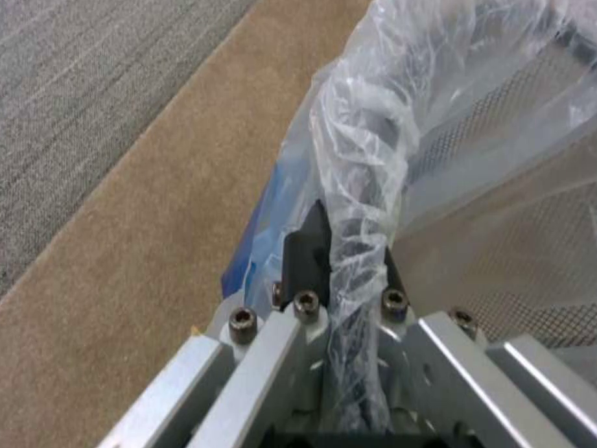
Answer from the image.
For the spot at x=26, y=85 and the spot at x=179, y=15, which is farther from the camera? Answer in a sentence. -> Between the spot at x=26, y=85 and the spot at x=179, y=15, the one lying at greater depth is the spot at x=179, y=15.
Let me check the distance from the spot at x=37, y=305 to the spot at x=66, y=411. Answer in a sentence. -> Measured point to point, the spot at x=37, y=305 and the spot at x=66, y=411 are 10.7 cm apart.
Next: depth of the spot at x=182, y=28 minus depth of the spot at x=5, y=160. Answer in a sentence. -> The range offset of the spot at x=182, y=28 beyond the spot at x=5, y=160 is 17.1 cm.
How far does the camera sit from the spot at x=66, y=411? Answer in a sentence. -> Looking through the camera, the spot at x=66, y=411 is about 34.1 cm away.
